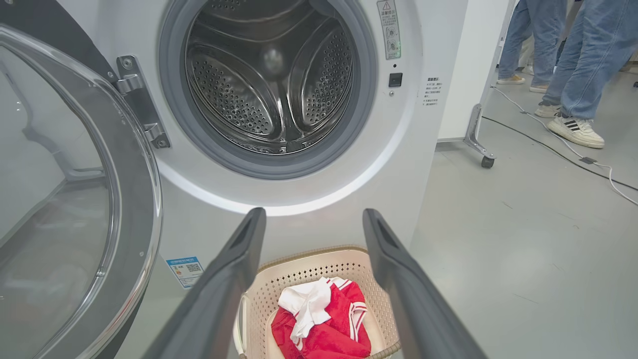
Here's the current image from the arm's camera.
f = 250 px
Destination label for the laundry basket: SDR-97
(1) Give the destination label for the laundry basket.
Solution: SDR-97
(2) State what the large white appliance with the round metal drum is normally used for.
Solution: Washing clothes
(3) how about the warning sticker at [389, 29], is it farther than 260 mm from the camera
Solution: yep
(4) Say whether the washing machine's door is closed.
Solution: No, the door is open.
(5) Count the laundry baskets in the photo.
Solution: One basket
